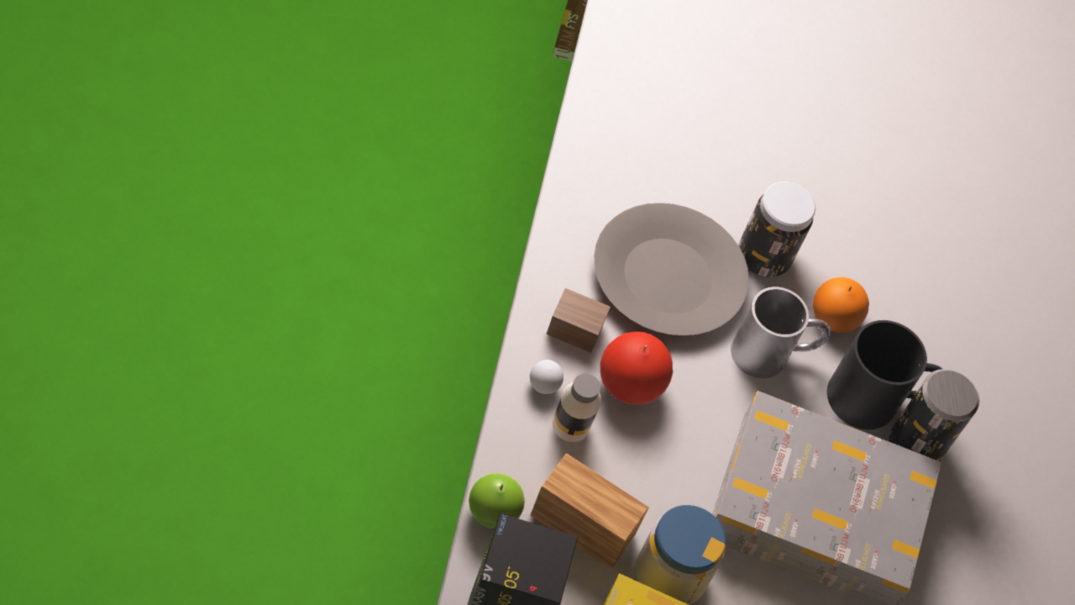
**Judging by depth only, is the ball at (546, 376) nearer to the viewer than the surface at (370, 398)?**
yes

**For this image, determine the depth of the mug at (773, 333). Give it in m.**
2.20 m

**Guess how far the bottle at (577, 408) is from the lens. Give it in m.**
2.13 m

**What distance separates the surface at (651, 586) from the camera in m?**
2.07 m

